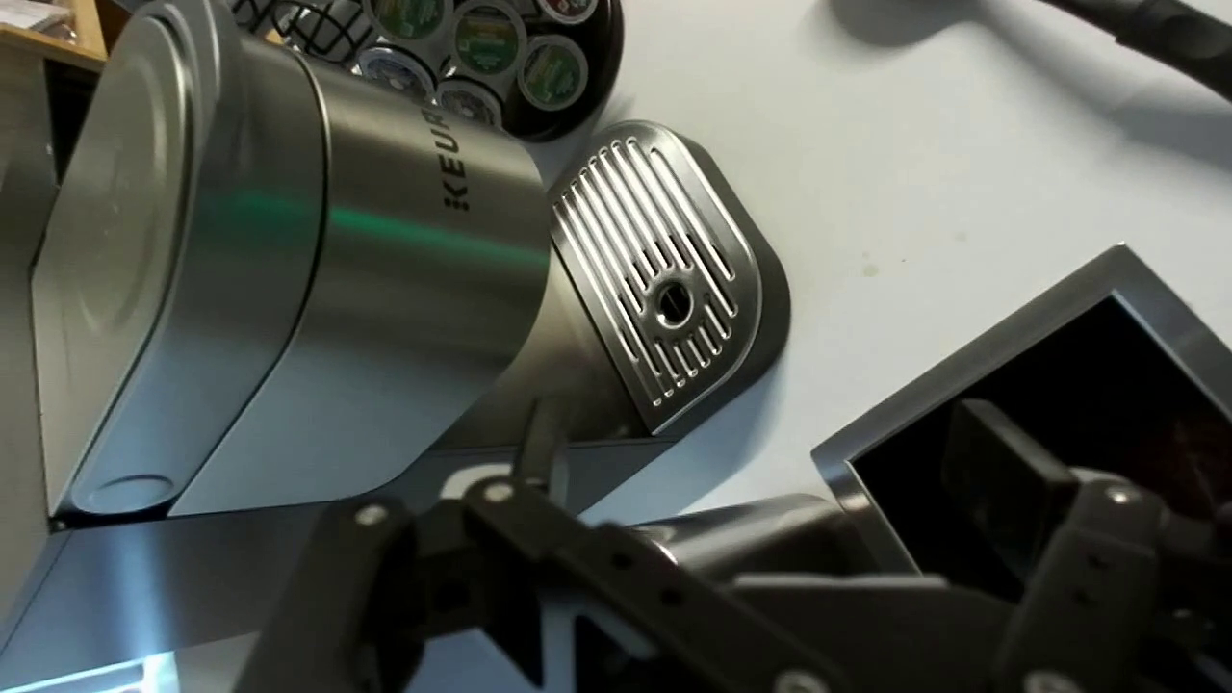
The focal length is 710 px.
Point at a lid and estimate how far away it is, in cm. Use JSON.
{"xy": [553, 73], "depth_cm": 49.3}
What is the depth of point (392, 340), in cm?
24.3
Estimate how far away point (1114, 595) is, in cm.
8.6
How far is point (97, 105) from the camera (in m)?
0.239
